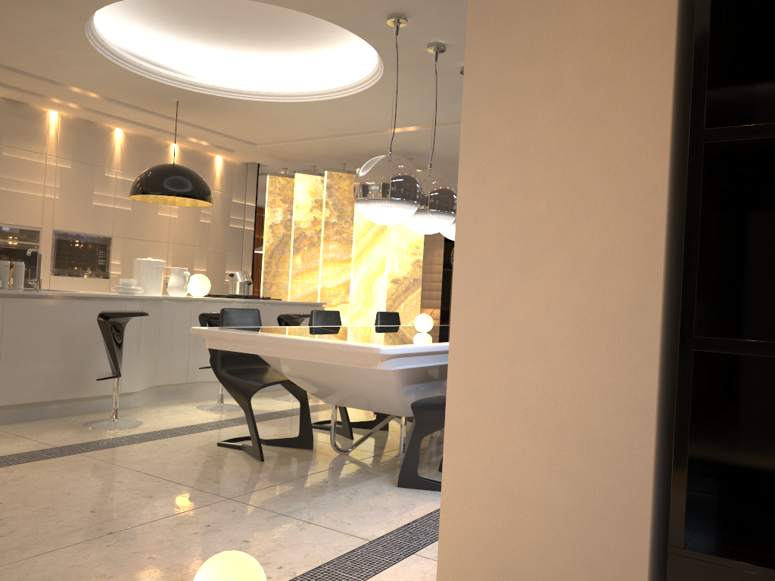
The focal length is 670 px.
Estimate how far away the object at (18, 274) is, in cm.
484.5
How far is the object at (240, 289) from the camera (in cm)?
702.9
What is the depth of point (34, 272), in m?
4.944
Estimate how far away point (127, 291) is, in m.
5.663
